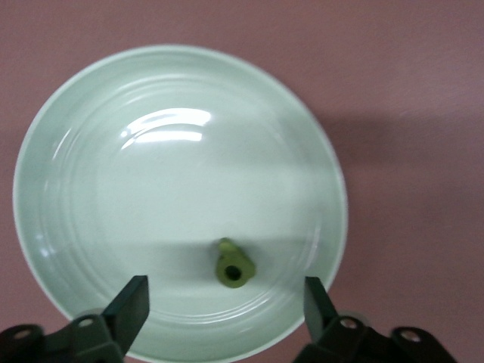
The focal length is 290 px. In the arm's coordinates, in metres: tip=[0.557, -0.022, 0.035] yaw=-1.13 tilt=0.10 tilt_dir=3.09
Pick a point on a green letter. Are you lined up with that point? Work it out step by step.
Green letter: pixel (232, 265)
Where the gripper would land: (231, 269)
Error right in the picture ~ 0.001 m
Error up in the picture ~ 0.002 m
Picture right, in the arm's axes = (cos(yaw), sin(yaw)) = (cos(-1.13), sin(-1.13)) = (0.427, -0.904)
Picture up, in the arm's axes = (-sin(yaw), cos(yaw)) = (0.904, 0.427)
Move = error right * picture right + error up * picture up = 0.001 * (0.427, -0.904) + 0.002 * (0.904, 0.427) = (0.002, 0.000) m
Goal = tip + move = (0.557, -0.022) + (0.002, 0.000) = (0.559, -0.022) m
Length of the move = sqrt(0.002**2 + 0.000**2) = 0.002 m
Lined up (within 0.02 m)? 0.002 < 0.02, so yes
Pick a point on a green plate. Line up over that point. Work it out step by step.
Green plate: pixel (91, 151)
Where the gripper would land: (231, 269)
Error right in the picture ~ -0.089 m
Error up in the picture ~ 0.081 m
Picture right, in the arm's axes = (cos(yaw), sin(yaw)) = (cos(-1.13), sin(-1.13)) = (0.427, -0.904)
Picture up, in the arm's axes = (-sin(yaw), cos(yaw)) = (0.904, 0.427)
Move = error right * picture right + error up * picture up = -0.089 * (0.427, -0.904) + 0.081 * (0.904, 0.427) = (0.035, 0.115) m
Goal = tip + move = (0.557, -0.022) + (0.035, 0.115) = (0.592, 0.093) m
Length of the move = sqrt(0.035**2 + 0.115**2) = 0.120 m
Lined up before the move (within 0.02 m)? 0.120 >= 0.02, so no
